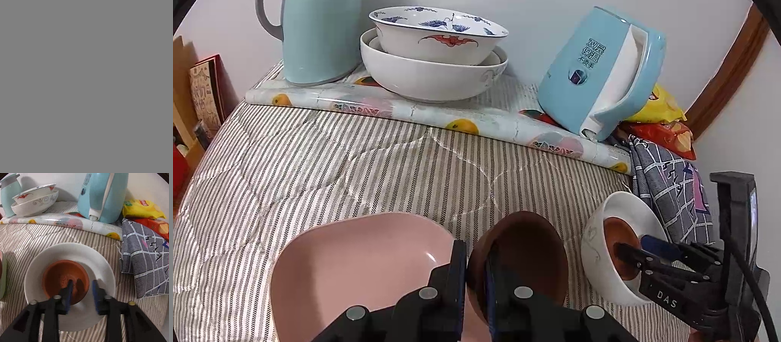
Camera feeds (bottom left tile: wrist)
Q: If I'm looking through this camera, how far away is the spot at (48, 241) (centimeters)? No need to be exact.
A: 18
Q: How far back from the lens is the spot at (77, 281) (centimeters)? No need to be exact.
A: 12
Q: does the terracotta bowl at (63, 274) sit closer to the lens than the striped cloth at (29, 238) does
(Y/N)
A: Y
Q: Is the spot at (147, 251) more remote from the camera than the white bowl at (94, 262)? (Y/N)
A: Y
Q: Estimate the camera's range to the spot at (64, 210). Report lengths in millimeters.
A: 255
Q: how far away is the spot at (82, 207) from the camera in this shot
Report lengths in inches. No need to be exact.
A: 8
